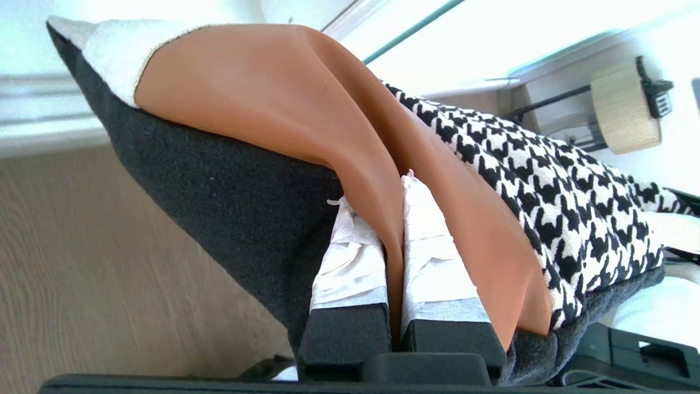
(1) What's the camera's distance to the spot at (209, 300)?
Solution: About 0.73 m
(2) Quick one: the spot at (201, 302) or the spot at (662, 108), which is farther out from the camera?
Solution: The spot at (662, 108)
(3) What's the z-distance of the spot at (650, 163) from the camera?
Solution: About 1.56 m
(4) Is distance camera to the spot at (257, 314) smaller than 0.4 m?
Solution: No
(5) What is the true 3D distance from the spot at (201, 302) to the spot at (209, 300)?
Solution: About 0.02 m
(6) Find the depth of the spot at (675, 74).
Solution: About 1.44 m
(7) For the log: distance between the spot at (662, 108) and the spot at (675, 74)?
Solution: About 0.15 m
(8) How far away from the viewer does the spot at (666, 90) sit?
Solution: About 1.42 m
